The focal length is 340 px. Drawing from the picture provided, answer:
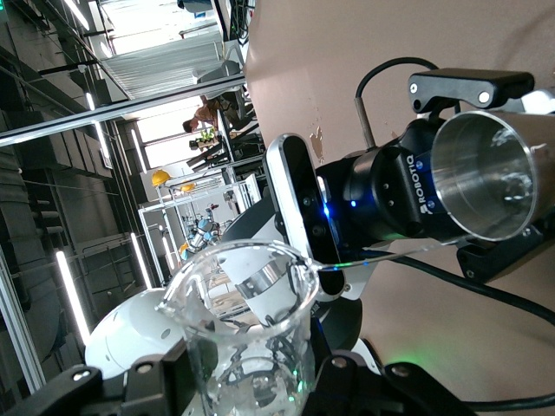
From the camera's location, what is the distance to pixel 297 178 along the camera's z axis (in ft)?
0.721

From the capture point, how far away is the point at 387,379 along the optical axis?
10.6 cm

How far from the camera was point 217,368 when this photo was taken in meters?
0.124

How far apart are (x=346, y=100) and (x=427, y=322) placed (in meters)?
0.390

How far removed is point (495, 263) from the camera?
0.190 metres

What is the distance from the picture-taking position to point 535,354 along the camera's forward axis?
0.334 m

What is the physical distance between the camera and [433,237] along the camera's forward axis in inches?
8.05

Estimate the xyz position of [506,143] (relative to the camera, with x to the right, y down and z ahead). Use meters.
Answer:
(0.102, -0.030, 0.149)

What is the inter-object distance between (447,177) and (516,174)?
1.19 inches

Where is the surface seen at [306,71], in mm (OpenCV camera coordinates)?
(59, -297, 718)

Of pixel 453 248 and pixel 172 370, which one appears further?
pixel 453 248

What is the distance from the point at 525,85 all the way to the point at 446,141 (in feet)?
0.155

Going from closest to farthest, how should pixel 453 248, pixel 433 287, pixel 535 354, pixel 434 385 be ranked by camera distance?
1. pixel 434 385
2. pixel 535 354
3. pixel 453 248
4. pixel 433 287

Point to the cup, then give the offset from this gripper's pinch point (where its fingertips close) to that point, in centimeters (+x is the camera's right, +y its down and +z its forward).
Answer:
(242,334), offset (-0.2, -1.6, -4.7)

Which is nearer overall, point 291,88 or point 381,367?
point 381,367

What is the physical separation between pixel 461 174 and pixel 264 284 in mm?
113

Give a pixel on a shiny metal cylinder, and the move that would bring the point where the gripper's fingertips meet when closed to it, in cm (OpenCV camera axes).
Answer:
(489, 173), offset (11.2, -7.7, -0.3)

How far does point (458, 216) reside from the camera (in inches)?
6.61

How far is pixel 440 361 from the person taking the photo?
0.522 m
